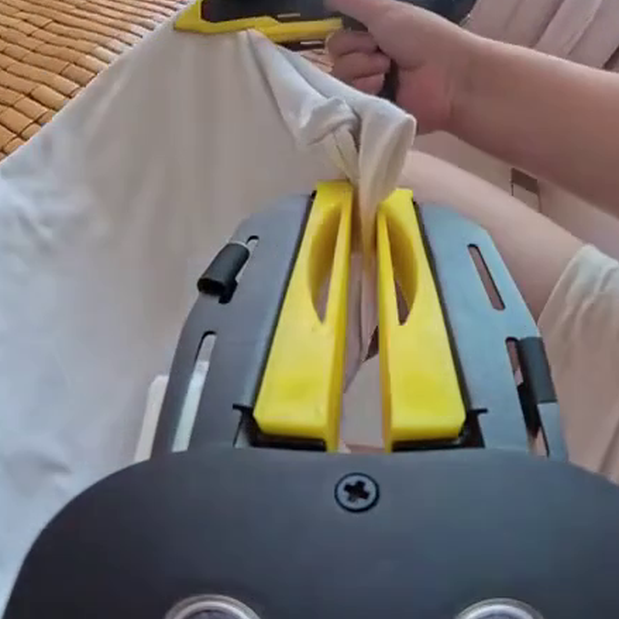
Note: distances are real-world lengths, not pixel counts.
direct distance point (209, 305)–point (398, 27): 19.0 centimeters
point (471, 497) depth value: 5.3 centimeters
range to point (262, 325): 8.2 centimeters
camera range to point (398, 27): 17.6 centimeters
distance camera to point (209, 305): 8.7 centimeters
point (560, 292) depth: 25.0 centimeters
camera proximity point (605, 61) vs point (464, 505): point (464, 505)
